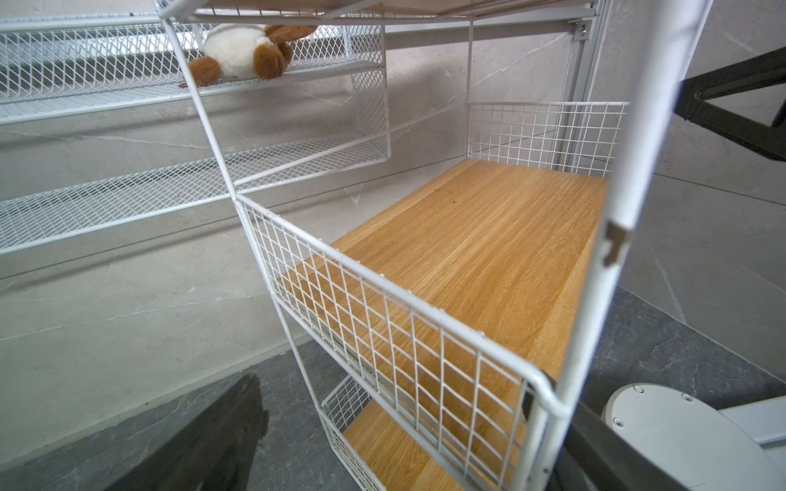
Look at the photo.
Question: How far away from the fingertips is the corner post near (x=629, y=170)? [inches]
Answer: 3.5

